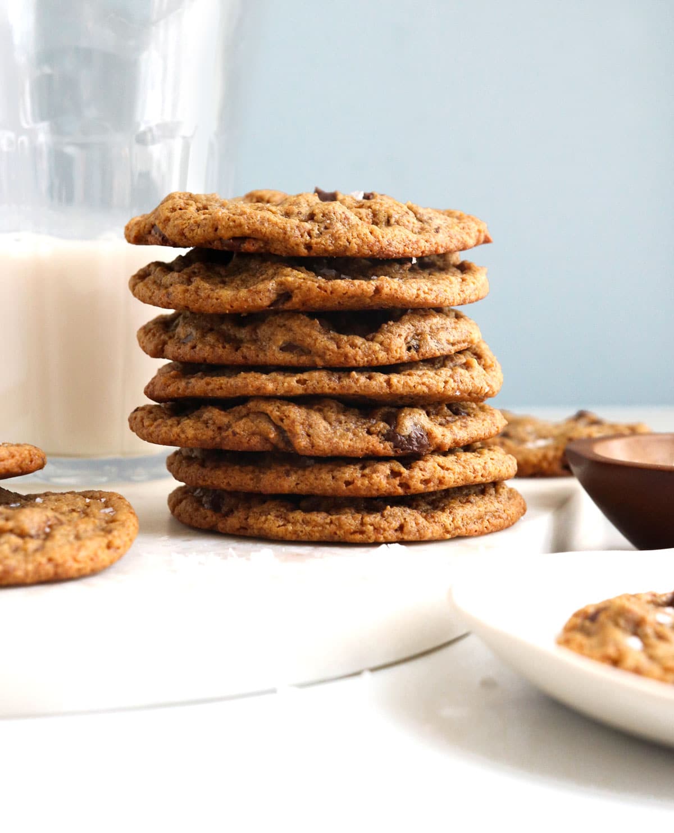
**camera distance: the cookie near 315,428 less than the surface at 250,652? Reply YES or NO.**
NO

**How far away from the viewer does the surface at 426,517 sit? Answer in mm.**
362mm

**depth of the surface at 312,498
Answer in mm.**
365mm

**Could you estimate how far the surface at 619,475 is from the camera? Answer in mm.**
367mm

